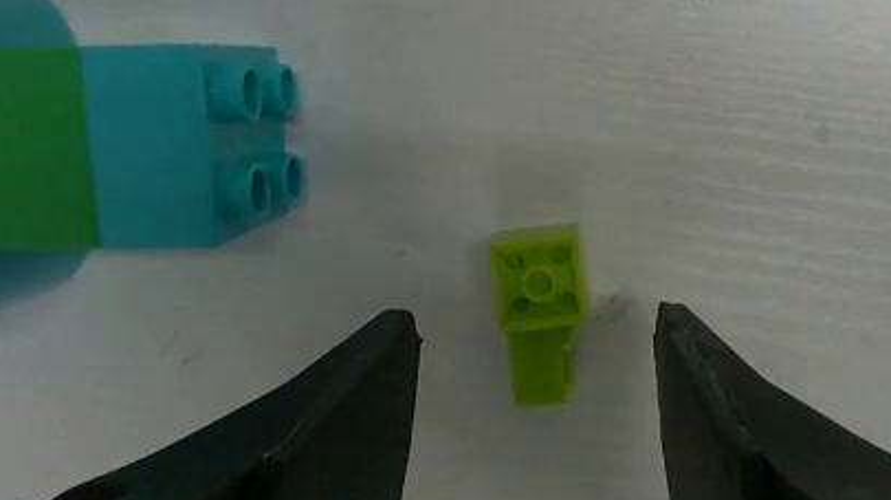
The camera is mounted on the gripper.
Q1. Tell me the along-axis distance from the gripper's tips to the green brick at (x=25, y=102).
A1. 0.7 inches

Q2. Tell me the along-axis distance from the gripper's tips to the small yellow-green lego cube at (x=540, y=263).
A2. 0.5 inches

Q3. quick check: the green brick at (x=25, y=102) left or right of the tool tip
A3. left

